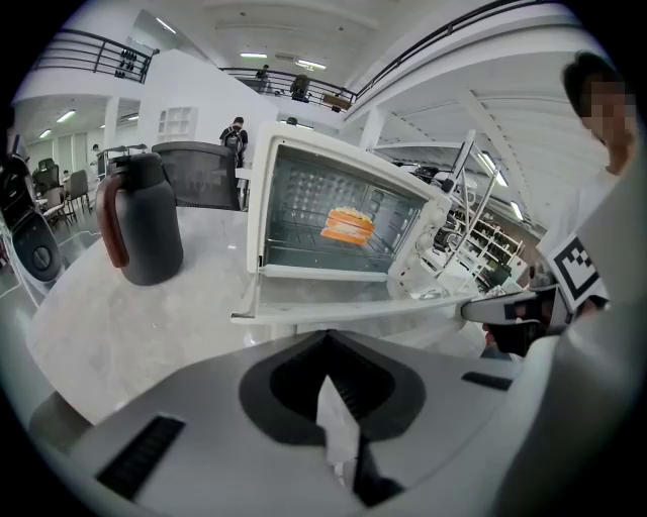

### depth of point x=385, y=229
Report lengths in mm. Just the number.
411

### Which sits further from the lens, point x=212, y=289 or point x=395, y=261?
point x=395, y=261

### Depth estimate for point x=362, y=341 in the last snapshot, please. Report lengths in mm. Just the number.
85

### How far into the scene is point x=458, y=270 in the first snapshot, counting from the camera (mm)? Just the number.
1656

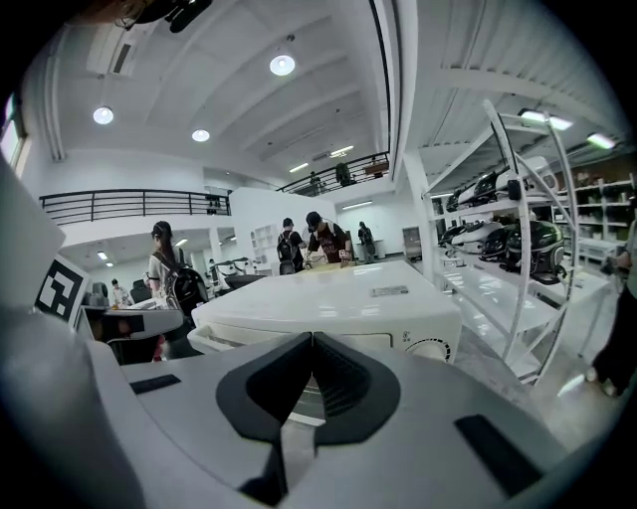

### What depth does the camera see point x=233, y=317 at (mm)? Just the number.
195

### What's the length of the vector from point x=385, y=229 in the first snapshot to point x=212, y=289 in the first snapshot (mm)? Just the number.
439

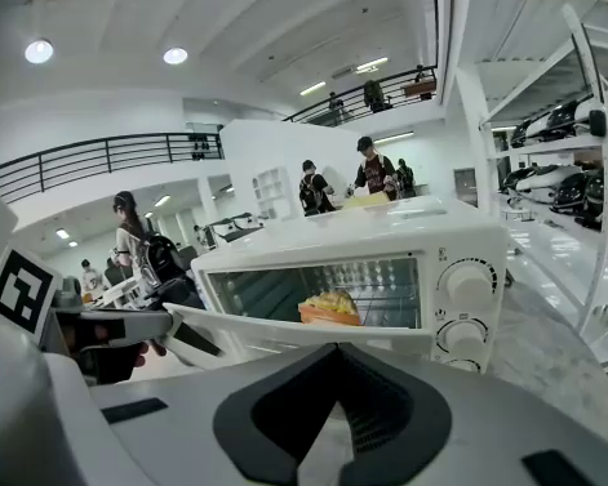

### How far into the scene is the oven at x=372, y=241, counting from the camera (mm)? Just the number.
162

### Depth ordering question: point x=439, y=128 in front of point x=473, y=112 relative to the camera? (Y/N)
N

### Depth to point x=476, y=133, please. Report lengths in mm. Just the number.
1669

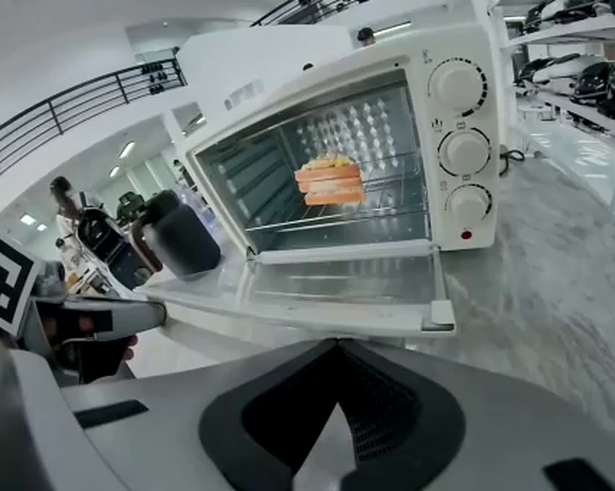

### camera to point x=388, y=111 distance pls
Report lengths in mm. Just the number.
365

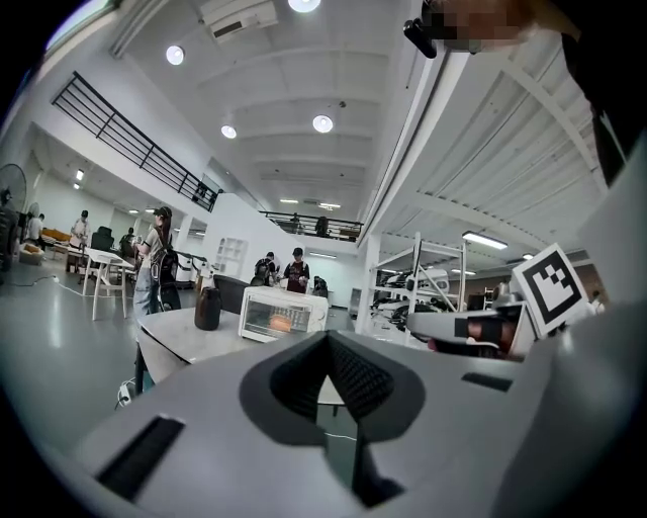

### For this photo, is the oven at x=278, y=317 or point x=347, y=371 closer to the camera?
point x=347, y=371

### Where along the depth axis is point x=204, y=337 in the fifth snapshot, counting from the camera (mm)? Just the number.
553

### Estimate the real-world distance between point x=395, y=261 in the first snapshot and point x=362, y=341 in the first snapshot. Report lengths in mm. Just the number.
332

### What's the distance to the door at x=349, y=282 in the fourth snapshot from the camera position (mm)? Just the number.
313

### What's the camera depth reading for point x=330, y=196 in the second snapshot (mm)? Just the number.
5079

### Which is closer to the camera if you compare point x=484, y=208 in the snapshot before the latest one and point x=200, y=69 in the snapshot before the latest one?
point x=484, y=208 in the snapshot before the latest one

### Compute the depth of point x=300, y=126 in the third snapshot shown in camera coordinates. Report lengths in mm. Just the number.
3880

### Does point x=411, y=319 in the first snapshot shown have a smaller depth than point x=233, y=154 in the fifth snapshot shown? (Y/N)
Y

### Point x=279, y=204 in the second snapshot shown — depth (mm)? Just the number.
4166

